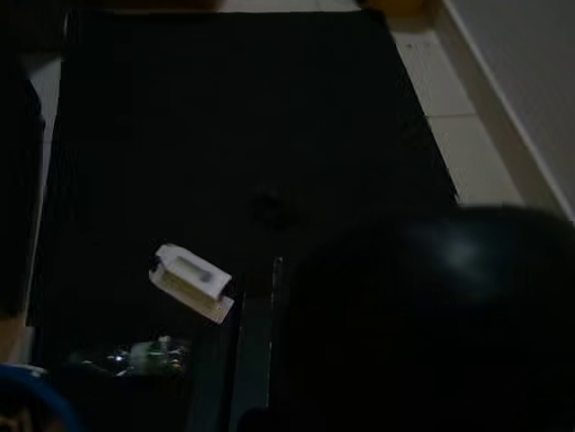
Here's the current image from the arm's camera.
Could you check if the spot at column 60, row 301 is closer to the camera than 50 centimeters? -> No.
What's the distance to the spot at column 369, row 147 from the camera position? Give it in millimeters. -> Approx. 1031 millimeters.
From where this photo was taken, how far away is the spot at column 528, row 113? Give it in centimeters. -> Approx. 96.4 centimeters.
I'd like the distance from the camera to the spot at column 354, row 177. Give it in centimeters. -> Approx. 98.1 centimeters.
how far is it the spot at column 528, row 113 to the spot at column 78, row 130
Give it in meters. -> Approx. 0.971 meters.
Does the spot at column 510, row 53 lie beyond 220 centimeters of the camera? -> No.
